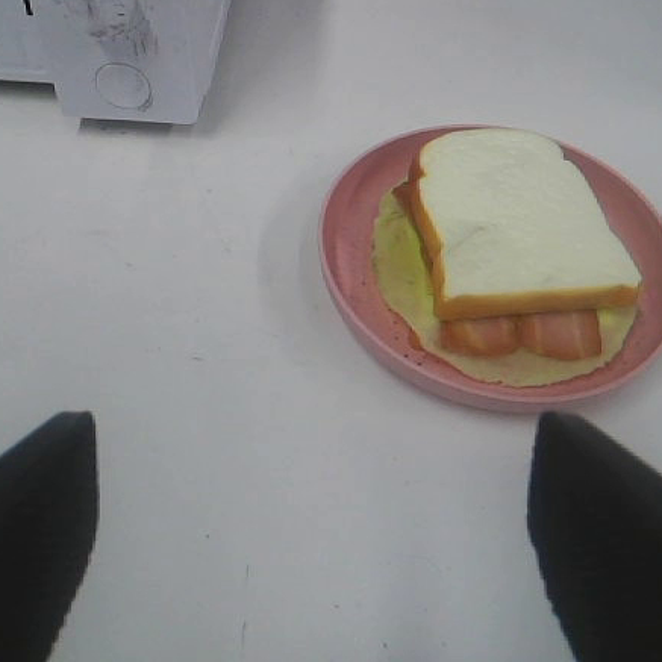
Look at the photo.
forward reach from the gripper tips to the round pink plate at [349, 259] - 329mm
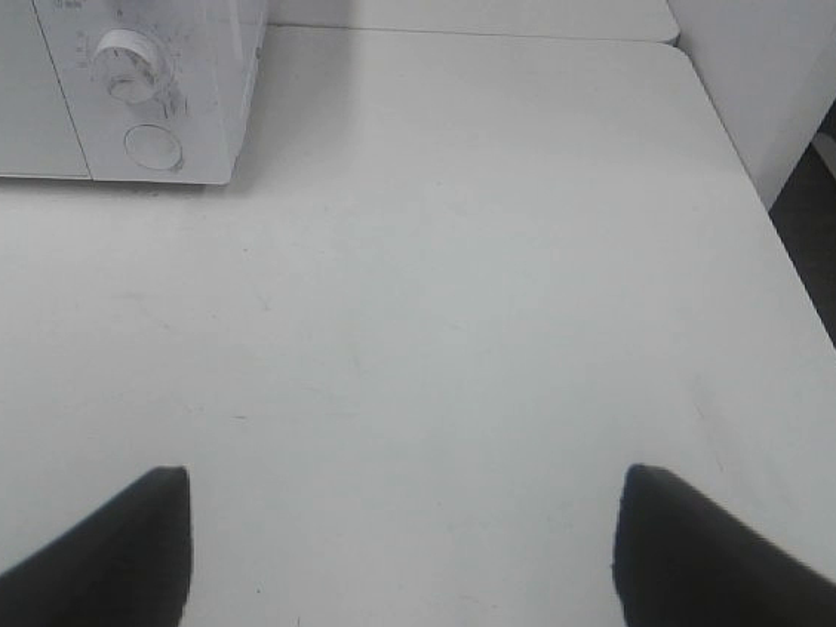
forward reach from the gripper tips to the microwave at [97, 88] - 373mm
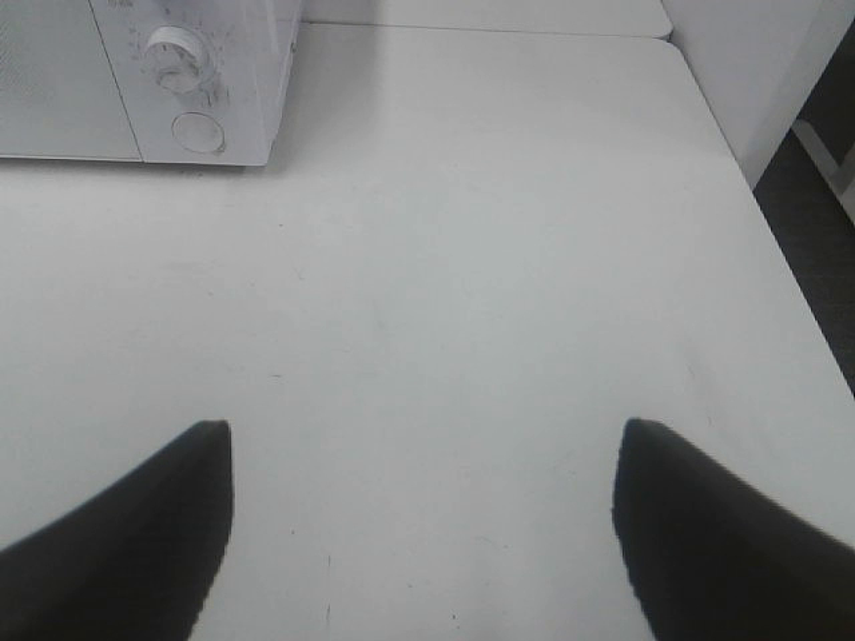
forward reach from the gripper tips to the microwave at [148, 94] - 379mm
